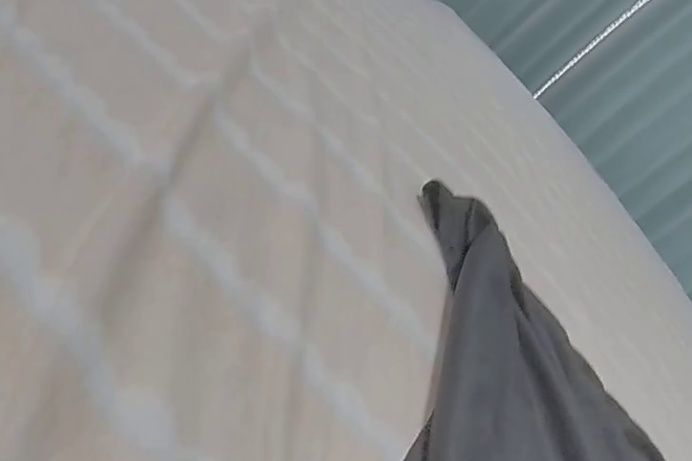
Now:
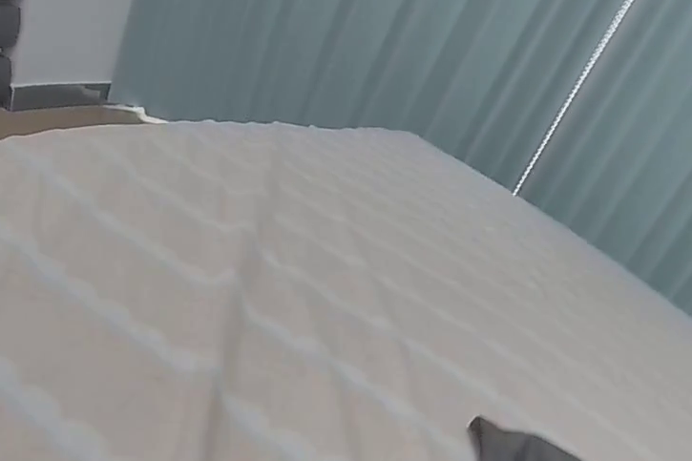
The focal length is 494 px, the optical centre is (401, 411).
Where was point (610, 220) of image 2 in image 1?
[616, 155]
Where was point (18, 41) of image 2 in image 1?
out of view
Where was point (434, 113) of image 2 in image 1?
[477, 0]
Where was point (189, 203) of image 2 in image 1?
out of view
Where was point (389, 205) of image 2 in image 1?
[407, 50]
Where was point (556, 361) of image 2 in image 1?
[521, 220]
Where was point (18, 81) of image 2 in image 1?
out of view
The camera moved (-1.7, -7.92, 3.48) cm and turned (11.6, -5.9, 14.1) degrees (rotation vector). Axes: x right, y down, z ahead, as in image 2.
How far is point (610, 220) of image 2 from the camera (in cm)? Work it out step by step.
Match in image 1: (616, 155)
Lens distortion: too large to triangulate
Depth by eye ≈ 135.1 cm
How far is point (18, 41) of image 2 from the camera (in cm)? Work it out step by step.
Match in image 1: out of view, so can't triangulate
Depth by eye ≈ 115.5 cm
